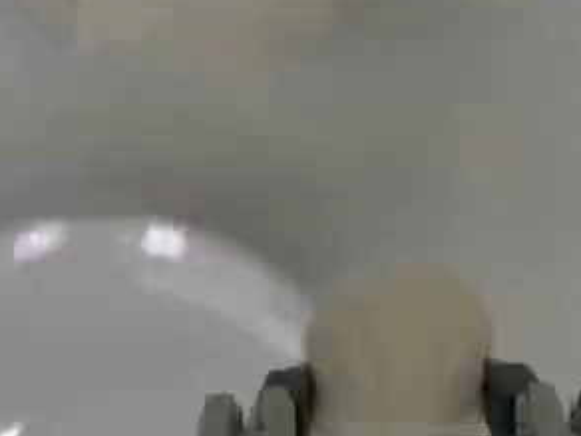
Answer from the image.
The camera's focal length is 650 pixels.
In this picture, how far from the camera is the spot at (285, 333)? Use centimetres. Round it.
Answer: 39cm
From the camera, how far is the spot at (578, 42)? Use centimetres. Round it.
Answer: 46cm
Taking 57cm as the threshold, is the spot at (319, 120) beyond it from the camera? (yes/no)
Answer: no
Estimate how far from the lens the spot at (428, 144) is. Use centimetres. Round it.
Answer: 43cm
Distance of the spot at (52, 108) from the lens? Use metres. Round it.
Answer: 0.39m
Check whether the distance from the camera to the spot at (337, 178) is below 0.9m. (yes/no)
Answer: yes
